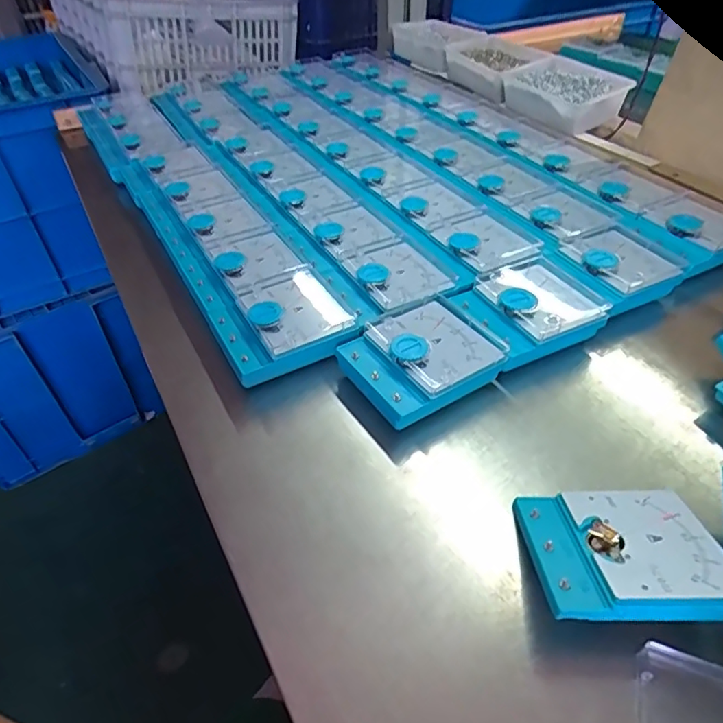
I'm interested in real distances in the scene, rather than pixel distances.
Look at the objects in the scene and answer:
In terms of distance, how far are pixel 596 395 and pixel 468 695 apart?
26.5 centimetres

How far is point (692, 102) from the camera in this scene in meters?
0.659

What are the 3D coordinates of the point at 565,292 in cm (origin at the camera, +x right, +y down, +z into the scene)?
(19.4, -6.6, 50.6)

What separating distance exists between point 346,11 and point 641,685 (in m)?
1.284

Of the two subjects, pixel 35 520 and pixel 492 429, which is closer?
pixel 492 429

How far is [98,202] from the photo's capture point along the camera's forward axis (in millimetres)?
794

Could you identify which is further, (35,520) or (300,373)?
(35,520)

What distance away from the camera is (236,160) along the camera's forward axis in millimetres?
735

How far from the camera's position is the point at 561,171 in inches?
27.30

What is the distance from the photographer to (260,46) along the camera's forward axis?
114.2 centimetres

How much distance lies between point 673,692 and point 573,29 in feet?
4.906

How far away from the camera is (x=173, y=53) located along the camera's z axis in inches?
42.14

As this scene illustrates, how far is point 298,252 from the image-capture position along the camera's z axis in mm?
575

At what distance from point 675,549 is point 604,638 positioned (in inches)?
2.71

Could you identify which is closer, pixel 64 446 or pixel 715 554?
pixel 715 554

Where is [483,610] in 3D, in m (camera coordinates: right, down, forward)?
(0.076, 0.155, 0.330)

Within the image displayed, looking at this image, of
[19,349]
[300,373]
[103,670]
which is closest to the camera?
[300,373]

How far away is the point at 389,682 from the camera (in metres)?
0.311

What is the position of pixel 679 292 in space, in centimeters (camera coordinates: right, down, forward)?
(34.9, -7.6, 58.3)

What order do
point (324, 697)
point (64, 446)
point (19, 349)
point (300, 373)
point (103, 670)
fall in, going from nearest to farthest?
1. point (324, 697)
2. point (300, 373)
3. point (103, 670)
4. point (19, 349)
5. point (64, 446)

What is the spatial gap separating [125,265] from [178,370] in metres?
0.217

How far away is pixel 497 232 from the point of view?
59.3 centimetres

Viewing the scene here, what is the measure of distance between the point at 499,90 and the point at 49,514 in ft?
4.498
